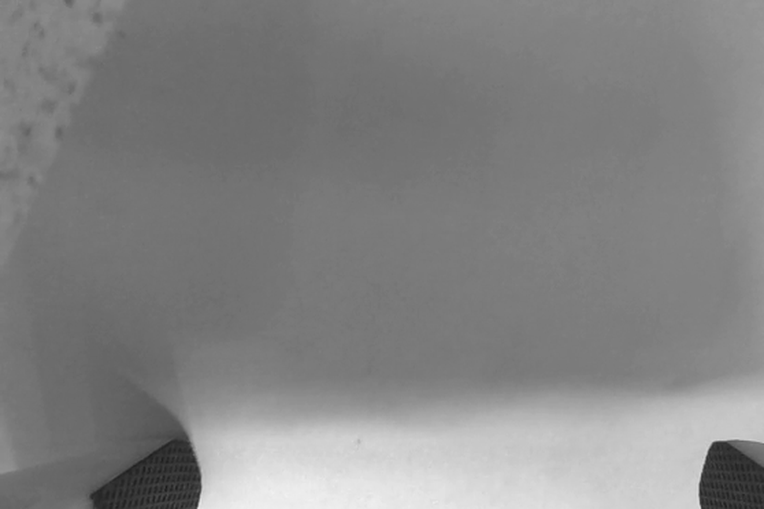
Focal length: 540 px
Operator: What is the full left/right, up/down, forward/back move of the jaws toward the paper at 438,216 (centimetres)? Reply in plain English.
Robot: Roughly 0.1 centimetres to the left, 4.0 centimetres up and 1.6 centimetres forward.
